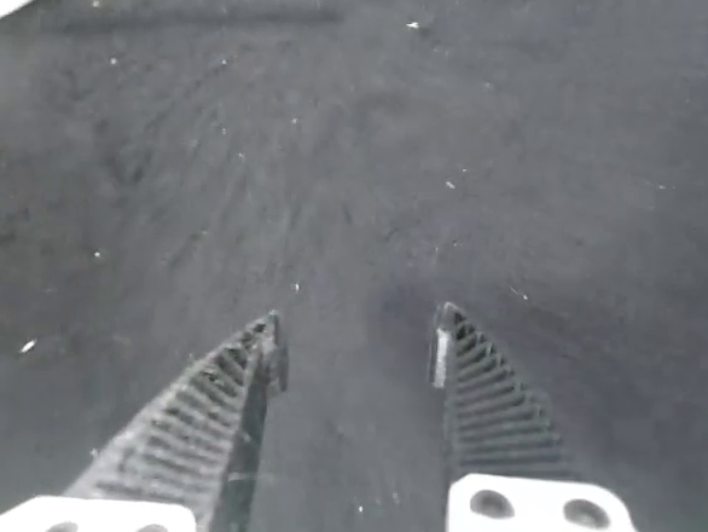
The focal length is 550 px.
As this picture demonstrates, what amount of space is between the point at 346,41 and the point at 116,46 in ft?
0.218

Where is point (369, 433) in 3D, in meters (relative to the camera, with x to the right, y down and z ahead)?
(0.004, 0.049, 0.161)

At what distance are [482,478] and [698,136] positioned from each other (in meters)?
0.127

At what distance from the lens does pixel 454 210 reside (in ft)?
0.515

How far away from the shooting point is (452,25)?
154 millimetres

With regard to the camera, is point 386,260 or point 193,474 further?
point 386,260

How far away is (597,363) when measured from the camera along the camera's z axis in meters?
0.158

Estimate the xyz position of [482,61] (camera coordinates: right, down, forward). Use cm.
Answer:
(3.6, -5.7, 15.5)

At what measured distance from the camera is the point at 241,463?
9.4 cm

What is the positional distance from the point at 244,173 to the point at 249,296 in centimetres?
3.6

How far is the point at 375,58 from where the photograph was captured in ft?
0.510

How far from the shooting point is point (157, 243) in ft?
0.524

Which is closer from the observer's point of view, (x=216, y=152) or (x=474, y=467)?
(x=474, y=467)

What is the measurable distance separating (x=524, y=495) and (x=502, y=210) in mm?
94

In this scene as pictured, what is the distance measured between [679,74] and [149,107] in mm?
150

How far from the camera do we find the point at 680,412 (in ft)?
0.518

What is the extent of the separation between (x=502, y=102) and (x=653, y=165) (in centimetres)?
4.5

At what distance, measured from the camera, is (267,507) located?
0.535ft

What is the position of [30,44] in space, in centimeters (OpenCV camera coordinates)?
(-9.4, -6.5, 15.7)

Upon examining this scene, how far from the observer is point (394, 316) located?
0.522 feet
